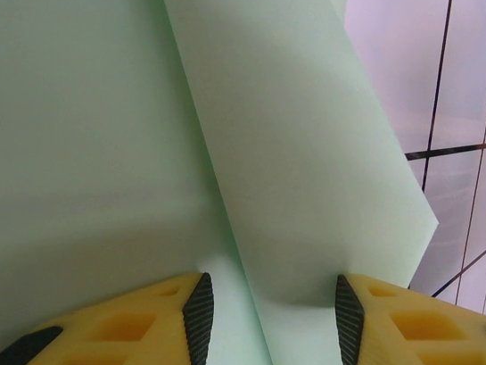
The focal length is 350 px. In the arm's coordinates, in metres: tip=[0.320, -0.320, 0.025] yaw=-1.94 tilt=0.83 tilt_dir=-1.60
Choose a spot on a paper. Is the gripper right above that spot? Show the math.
Paper: pixel (323, 198)
Spot straight below the gripper: (255, 278)
Offset right in the image ≈ 0.017 m
Offset up in the image ≈ 0.023 m
Image right, in the arm's axes = (cos(yaw), sin(yaw)) = (cos(-1.94), sin(-1.94)) = (-0.361, -0.933)
Image up, in the arm's axes = (-sin(yaw), cos(yaw)) = (0.933, -0.361)
Move = offset right × image right + offset up × image up = 0.017 × (-0.361, -0.933) + 0.023 × (0.933, -0.361) = (0.015, -0.024) m
New position = tip + move = (0.320, -0.320) + (0.015, -0.024) = (0.335, -0.344) m
Length of the move = √(0.015² + (-0.024)²) = 0.028 m
Lined up (within 0.02 m)? 0.028 ≥ 0.02, so no
